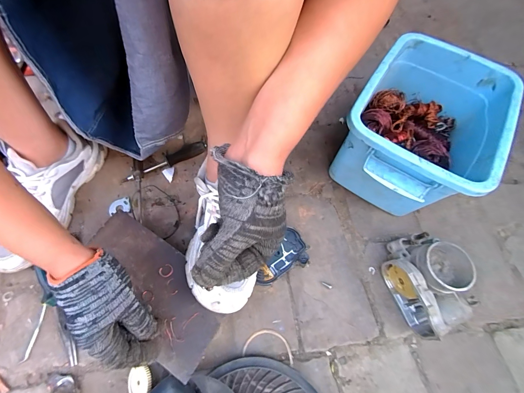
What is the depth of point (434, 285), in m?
0.362
